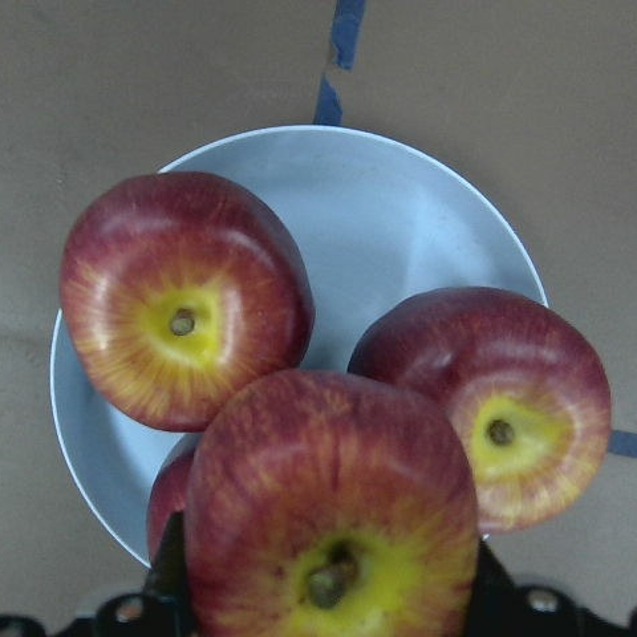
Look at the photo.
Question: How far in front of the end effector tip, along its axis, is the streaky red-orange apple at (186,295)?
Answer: Approximately 0.5 inches

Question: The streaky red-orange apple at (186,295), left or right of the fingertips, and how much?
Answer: Left: 1.4 inches

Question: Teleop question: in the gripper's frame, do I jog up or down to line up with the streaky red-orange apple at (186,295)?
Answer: Up

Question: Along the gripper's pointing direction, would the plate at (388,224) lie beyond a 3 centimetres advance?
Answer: Yep

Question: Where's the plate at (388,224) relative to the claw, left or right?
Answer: Right

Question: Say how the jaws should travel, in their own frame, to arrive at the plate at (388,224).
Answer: Right: 1.2 inches, then up: 3.4 inches, then forward: 3.0 inches

